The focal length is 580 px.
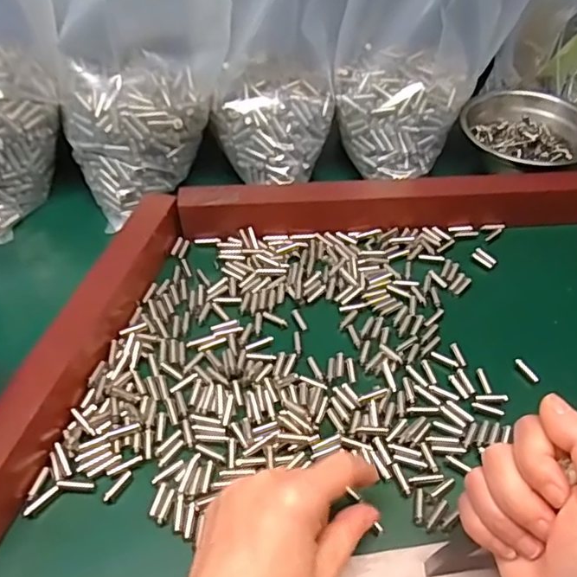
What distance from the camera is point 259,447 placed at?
0.348 m

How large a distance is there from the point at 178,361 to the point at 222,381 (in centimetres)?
3.7

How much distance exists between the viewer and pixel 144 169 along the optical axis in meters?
0.513

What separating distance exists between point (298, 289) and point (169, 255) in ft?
0.373

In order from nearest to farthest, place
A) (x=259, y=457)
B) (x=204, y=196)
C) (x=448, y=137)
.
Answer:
(x=259, y=457)
(x=204, y=196)
(x=448, y=137)

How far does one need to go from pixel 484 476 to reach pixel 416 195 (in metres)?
0.296

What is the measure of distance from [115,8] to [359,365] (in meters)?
0.347

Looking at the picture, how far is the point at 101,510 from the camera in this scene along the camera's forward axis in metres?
0.329

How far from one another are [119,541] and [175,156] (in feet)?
1.045

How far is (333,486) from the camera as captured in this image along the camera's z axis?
0.267 metres

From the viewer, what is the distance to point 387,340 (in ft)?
1.349

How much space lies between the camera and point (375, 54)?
1.729 ft

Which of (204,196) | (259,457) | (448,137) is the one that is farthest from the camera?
(448,137)

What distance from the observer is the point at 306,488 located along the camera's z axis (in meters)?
0.259

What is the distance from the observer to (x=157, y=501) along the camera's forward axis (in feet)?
1.077

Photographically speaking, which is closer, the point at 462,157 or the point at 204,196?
the point at 204,196

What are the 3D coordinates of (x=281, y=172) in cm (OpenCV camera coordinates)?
(-0.4, -9.8, 51.3)

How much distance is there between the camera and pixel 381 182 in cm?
51.6

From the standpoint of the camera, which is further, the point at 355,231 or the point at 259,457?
the point at 355,231

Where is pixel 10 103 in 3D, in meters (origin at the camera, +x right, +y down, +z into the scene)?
(-0.212, -0.140, 0.484)

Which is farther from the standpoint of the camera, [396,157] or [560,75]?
[560,75]

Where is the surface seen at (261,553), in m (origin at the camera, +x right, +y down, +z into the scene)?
(-0.012, 0.116, 0.246)

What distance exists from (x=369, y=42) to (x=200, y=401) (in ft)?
1.142
